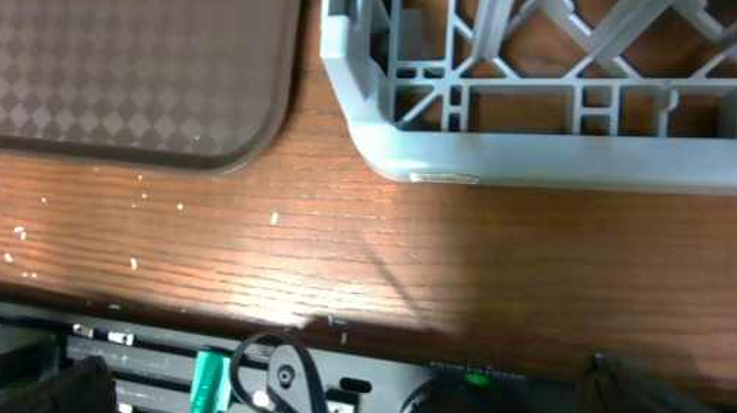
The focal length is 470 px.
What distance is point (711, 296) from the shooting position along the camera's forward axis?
23.2 cm

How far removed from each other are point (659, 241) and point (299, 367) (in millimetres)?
186

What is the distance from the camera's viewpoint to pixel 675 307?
23.4 centimetres

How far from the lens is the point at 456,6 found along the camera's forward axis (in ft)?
0.79

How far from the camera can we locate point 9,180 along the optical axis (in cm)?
29.0

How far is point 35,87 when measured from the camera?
286mm

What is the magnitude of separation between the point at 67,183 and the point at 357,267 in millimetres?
192

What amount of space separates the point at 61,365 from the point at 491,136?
0.27m

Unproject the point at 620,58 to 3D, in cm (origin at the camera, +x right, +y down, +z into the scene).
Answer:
(11.1, -6.5, 21.8)

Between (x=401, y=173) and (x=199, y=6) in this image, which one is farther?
(x=199, y=6)

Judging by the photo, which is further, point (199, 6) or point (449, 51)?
point (199, 6)

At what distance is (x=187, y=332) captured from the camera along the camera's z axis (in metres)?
0.25

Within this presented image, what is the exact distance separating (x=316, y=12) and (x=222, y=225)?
0.13 m

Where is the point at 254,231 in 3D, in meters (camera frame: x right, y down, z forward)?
(-0.065, 0.014, 0.265)

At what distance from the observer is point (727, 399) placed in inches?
9.03

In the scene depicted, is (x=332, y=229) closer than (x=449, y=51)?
No

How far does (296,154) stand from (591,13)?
0.16 metres

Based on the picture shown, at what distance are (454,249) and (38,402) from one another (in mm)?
205

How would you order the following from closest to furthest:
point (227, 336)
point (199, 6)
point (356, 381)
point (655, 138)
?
1. point (655, 138)
2. point (356, 381)
3. point (227, 336)
4. point (199, 6)

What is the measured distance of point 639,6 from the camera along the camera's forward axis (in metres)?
0.18

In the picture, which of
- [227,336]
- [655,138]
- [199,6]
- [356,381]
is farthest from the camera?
[199,6]

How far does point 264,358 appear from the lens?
0.25 meters

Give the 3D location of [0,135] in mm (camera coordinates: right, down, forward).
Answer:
(-239, -47, 289)
